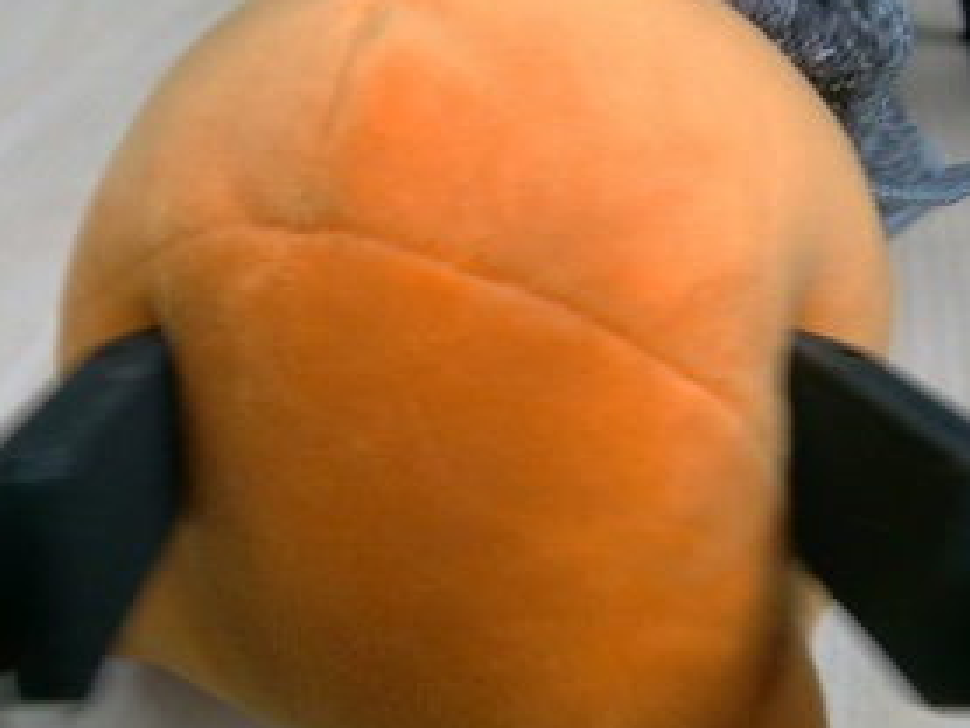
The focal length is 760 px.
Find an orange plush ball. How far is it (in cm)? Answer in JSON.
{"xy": [481, 299], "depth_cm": 7.1}
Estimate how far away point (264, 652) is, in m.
0.085
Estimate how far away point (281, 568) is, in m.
0.080
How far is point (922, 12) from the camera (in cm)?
29.1
